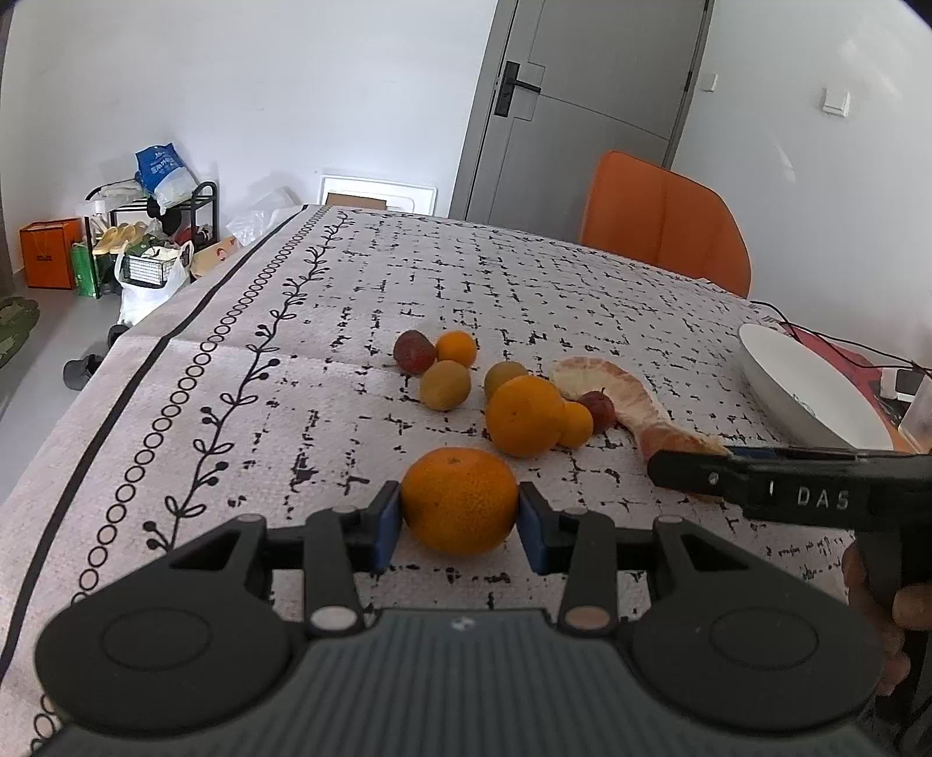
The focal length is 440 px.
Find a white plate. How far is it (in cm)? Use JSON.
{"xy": [820, 406], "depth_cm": 34.4}
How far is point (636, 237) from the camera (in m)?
0.800
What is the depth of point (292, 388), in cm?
21.6
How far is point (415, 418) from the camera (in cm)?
22.0
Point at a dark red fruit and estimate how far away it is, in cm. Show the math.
Position in the image: (415, 353)
Edge pixels: (399, 366), (427, 339)
Span in the image = √((427 − 399)² + (366 − 339)²) = 39 px
Physical span ≈ 2.2 cm
Distance = focal length × physical span ÷ span in the image = 440 × 2.2 ÷ 39 = 24.8 cm
